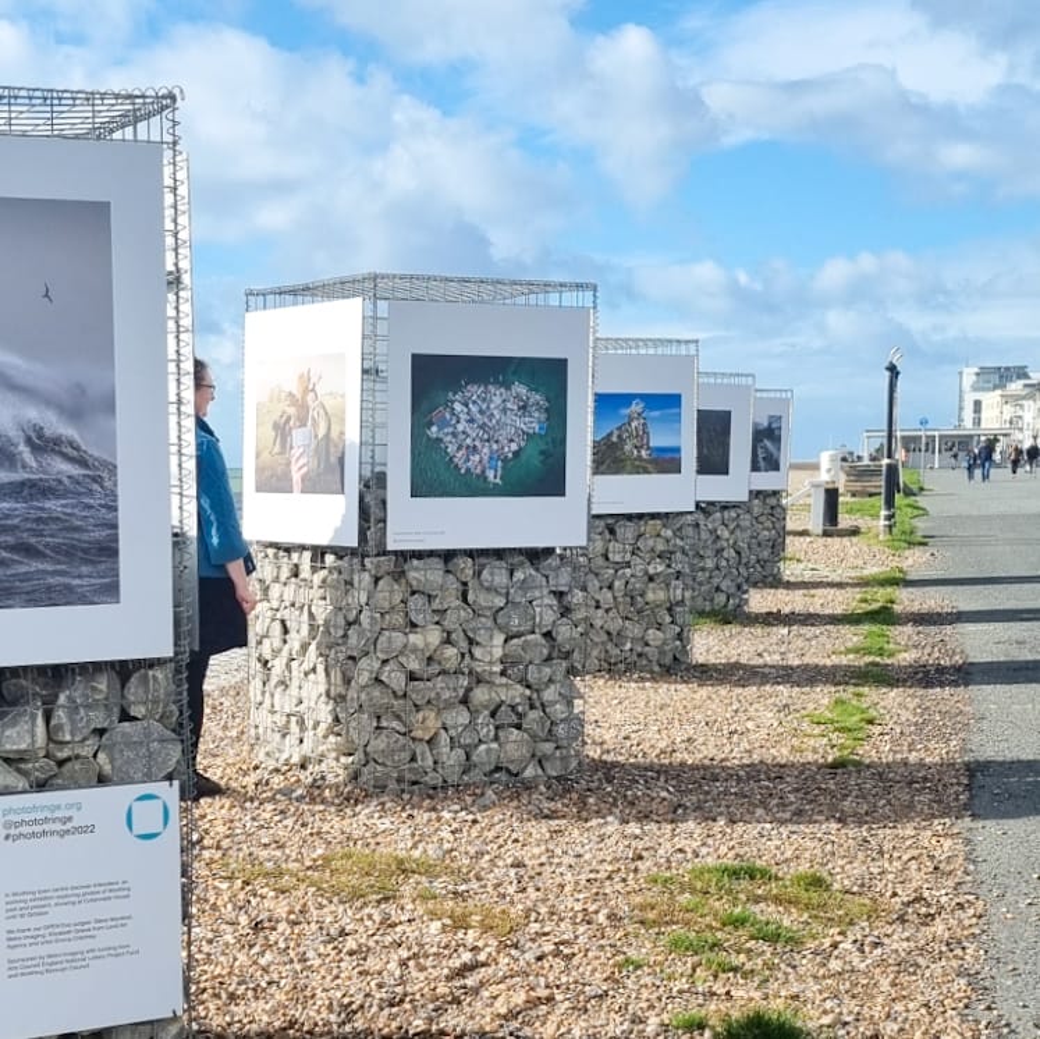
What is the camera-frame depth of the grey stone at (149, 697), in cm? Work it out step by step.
Edges: (168, 662), (168, 724)
Real size parallel to the image plane ≈ 20.9 cm
Apparent size = 724 - 662 = 62 px
Focal length ≈ 1460 px
Distance = focal length * real size / apparent size = 1460 * 20.9 / 62 = 492.2 cm
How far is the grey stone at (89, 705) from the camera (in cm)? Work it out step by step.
Edges: (80, 667), (80, 742)
Real size parallel to the image plane ≈ 24.7 cm
Apparent size = 742 - 667 = 75 px
Distance = focal length * real size / apparent size = 1460 * 24.7 / 75 = 480.8 cm
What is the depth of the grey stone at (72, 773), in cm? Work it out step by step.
Edges: (46, 785), (98, 780)
Real size parallel to the image plane ≈ 17.3 cm
Apparent size = sqrt((98 - 46)^2 + (785 - 780)^2) = 52 px
Distance = focal length * real size / apparent size = 1460 * 17.3 / 52 = 485.7 cm
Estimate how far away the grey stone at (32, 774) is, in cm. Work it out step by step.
Edges: (13, 768), (58, 768)
Real size parallel to the image plane ≈ 14.6 cm
Apparent size = 58 - 13 = 45 px
Distance = focal length * real size / apparent size = 1460 * 14.6 / 45 = 473.7 cm
